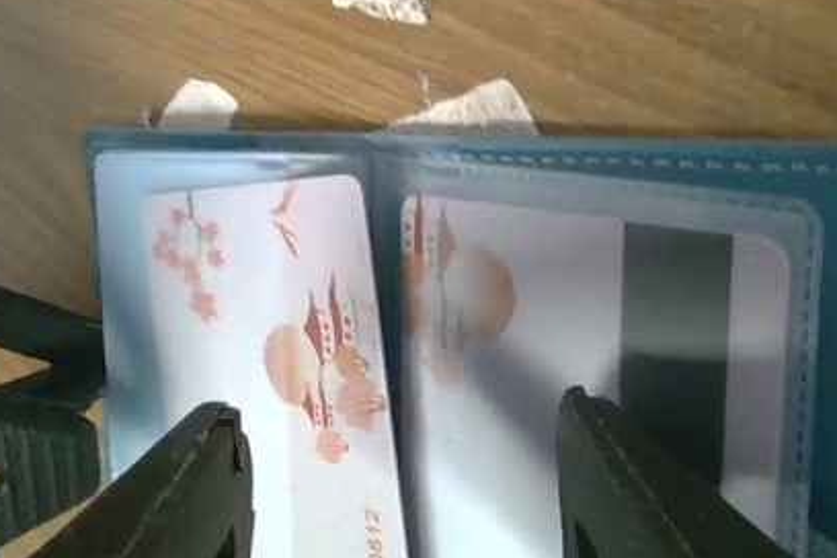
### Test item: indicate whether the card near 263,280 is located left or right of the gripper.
Left, I think.

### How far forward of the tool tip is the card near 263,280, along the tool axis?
It's 4.1 centimetres.

